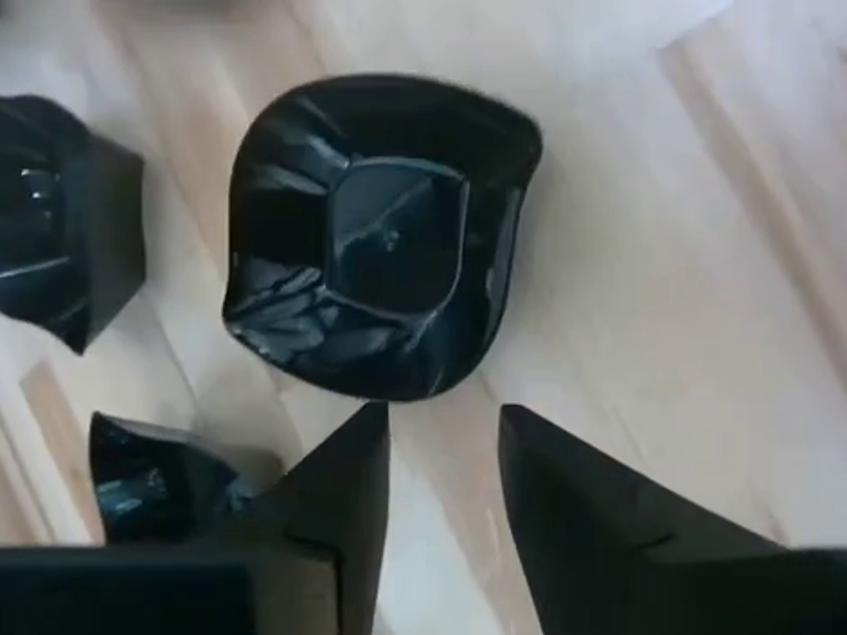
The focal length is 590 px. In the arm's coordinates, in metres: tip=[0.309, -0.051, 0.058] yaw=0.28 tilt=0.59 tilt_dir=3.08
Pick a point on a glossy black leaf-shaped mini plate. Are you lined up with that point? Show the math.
Glossy black leaf-shaped mini plate: at (385, 160)
Where the gripper would land: (549, 360)
Offset right in the image ≈ -0.034 m
Offset up in the image ≈ 0.052 m
Image right, in the arm's axes = (cos(yaw), sin(yaw)) = (cos(0.28), sin(0.28)) = (0.961, 0.276)
Image up, in the arm's axes = (-sin(yaw), cos(yaw)) = (-0.276, 0.961)
Move = offset right × image right + offset up × image up = -0.034 × (0.961, 0.276) + 0.052 × (-0.276, 0.961) = (-0.047, 0.041) m
Goal = tip + move = (0.309, -0.051) + (-0.047, 0.041) = (0.262, -0.010) m
Length of the move = √((-0.047)² + 0.041²) = 0.062 m
Lined up (within 0.02 m)? 0.062 ≥ 0.02, so no
